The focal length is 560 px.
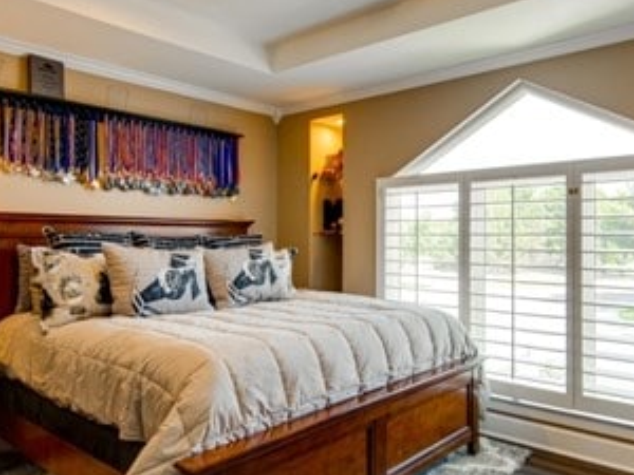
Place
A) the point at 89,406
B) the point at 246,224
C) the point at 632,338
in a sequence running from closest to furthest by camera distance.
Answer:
the point at 89,406
the point at 632,338
the point at 246,224

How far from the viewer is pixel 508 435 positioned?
3.58 meters

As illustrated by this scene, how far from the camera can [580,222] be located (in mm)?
3266

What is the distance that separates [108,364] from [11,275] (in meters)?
1.47

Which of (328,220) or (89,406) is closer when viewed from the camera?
(89,406)

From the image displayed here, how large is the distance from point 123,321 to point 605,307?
8.51 ft

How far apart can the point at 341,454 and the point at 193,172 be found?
2.66 meters

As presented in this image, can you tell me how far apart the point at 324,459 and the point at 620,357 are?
1842 mm

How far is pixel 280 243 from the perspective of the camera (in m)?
5.12

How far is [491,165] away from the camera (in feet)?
12.4

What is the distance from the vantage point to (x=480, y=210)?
373 centimetres

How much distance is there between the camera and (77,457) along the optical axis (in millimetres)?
2494

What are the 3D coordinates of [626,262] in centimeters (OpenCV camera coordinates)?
(171, 14, 307)

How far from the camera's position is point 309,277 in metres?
4.93

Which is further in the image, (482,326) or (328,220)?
(328,220)

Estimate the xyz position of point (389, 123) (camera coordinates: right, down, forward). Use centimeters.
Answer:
(57, -88, 433)

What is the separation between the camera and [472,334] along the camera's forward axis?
3.73m

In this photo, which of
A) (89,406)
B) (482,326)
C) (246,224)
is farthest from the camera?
(246,224)

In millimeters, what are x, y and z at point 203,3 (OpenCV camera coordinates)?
(-670, -1399, 3364)

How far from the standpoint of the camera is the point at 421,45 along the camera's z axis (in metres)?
3.42

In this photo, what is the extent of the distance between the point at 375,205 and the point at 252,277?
1.29m

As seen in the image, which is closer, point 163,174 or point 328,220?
point 163,174

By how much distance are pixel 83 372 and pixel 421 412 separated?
162 centimetres
